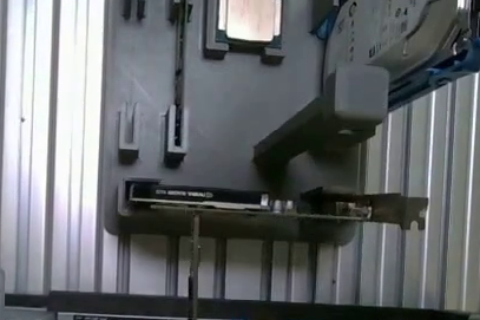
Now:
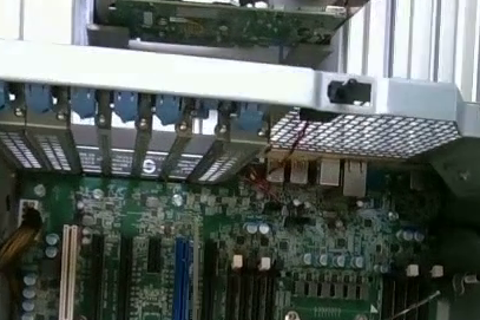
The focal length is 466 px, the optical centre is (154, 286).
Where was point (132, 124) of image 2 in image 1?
out of view
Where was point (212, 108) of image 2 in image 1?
out of view
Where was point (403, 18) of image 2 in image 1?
[417, 172]
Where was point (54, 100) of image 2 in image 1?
out of view
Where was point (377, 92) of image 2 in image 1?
out of view
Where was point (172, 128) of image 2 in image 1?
out of view
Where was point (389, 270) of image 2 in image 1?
out of view
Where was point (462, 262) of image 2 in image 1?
out of view
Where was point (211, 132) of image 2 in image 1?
out of view
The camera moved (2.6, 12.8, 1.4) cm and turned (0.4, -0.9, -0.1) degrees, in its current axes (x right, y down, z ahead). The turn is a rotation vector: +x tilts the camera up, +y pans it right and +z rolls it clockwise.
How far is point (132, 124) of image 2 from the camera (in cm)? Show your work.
Same point in image 1: out of view, so can't triangulate
Estimated depth: about 23.1 cm
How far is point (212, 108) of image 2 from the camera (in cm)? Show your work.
Same point in image 1: out of view, so can't triangulate
Estimated depth: about 23.3 cm
